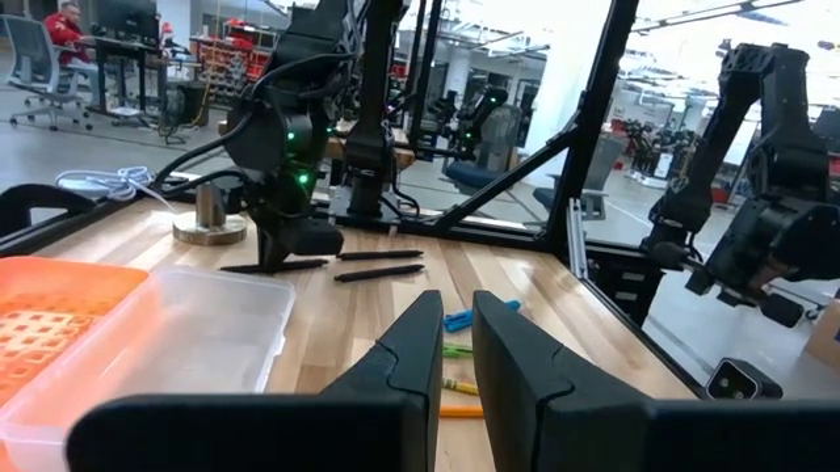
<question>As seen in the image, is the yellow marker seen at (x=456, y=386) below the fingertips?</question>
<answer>Yes.</answer>
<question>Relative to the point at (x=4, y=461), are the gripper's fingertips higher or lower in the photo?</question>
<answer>In the photo, the gripper's fingertips appear higher than the point at (x=4, y=461).</answer>
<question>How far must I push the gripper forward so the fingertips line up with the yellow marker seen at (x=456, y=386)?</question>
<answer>221 mm from the fingertips.</answer>
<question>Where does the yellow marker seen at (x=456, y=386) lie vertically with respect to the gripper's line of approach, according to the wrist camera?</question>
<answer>Jog 201 mm down.</answer>
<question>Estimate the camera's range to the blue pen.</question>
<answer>Estimated at 491 mm.</answer>
